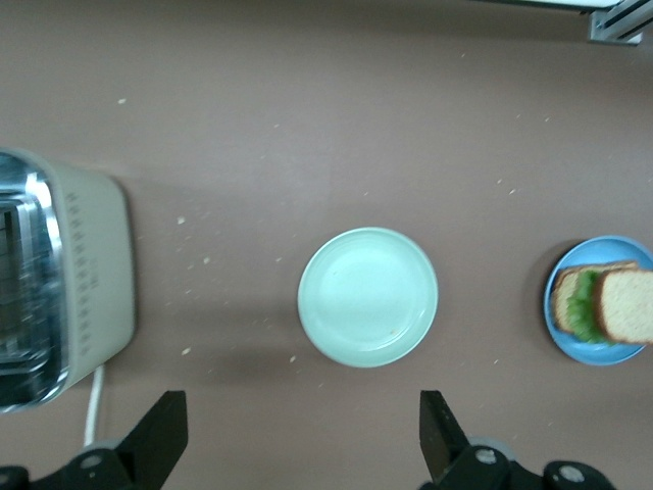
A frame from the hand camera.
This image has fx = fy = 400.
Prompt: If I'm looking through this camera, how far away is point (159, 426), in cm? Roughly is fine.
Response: Around 13 centimetres.

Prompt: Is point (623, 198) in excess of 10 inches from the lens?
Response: Yes

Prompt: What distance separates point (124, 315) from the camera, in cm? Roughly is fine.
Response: Roughly 50 centimetres from the viewpoint.

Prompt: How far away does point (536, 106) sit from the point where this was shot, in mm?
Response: 588 millimetres from the camera.

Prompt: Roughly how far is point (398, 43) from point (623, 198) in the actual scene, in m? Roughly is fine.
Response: Somewhere around 0.42 metres.

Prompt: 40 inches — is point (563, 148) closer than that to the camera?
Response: Yes

